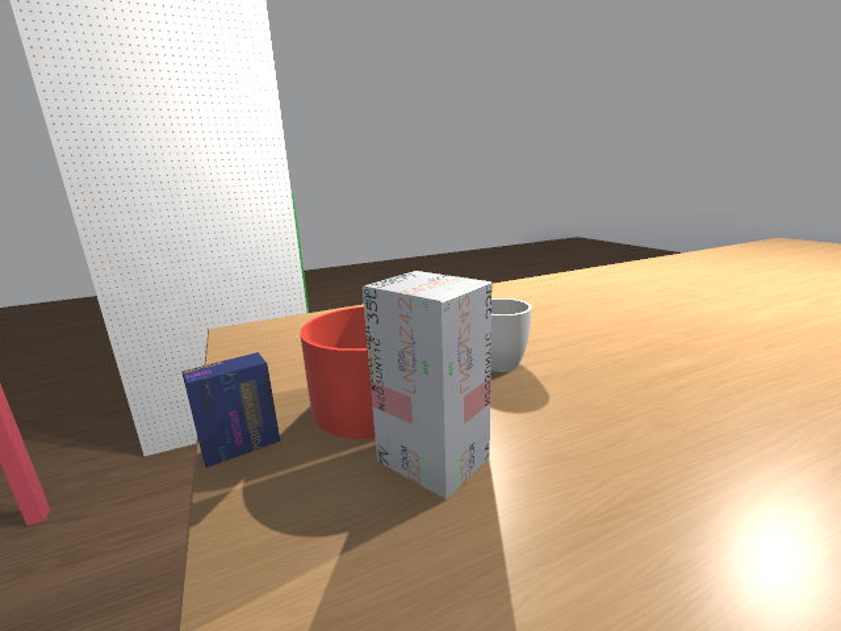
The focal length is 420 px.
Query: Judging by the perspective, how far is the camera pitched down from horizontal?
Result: 18 deg
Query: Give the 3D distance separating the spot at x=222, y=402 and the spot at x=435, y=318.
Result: 0.190 metres
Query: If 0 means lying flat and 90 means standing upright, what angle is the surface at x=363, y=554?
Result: 0 deg
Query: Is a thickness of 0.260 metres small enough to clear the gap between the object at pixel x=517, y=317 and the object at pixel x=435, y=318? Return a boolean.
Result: False
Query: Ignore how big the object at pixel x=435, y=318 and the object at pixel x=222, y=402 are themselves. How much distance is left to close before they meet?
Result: 0.092 metres
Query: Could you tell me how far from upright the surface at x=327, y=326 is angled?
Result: 0 deg
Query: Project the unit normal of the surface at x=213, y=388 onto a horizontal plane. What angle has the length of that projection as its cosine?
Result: 0 deg
